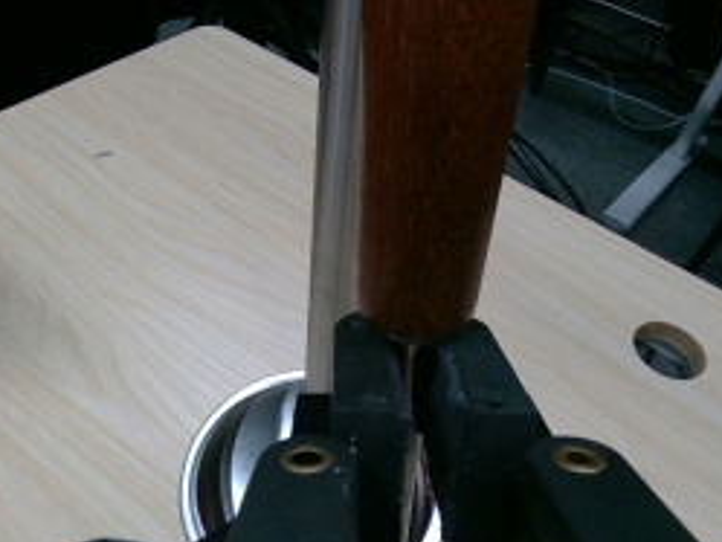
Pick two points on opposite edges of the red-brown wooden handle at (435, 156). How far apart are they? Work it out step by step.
Real size ≈ 1.8 cm
Endpoints: (363, 155), (505, 158)
Apparent size = √((505 - 363)² + (158 - 155)²) = 142 px
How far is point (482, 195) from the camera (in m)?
0.08
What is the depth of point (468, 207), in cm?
8.0
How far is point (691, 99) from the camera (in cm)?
168.4
